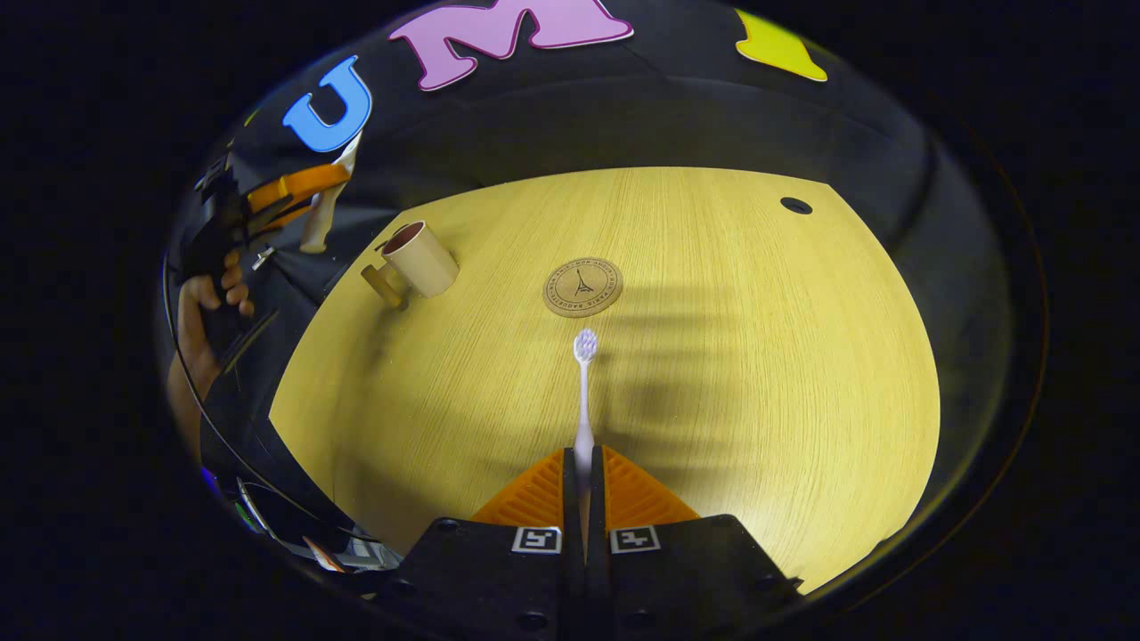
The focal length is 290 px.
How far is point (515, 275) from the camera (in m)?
0.369
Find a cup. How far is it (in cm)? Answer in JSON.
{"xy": [413, 255], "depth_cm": 32.6}
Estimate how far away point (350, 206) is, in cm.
57.7
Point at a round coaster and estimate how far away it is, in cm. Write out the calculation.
Position in the image: (583, 283)
Edges: (544, 297), (621, 277)
Size in pixels = √((621 − 544)² + (297 − 277)²) = 80 px
Actual size ≈ 9.2 cm
Depth = focal length × actual size / size in pixels = 290 × 9.2 / 80 = 33.4 cm
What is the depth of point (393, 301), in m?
0.363
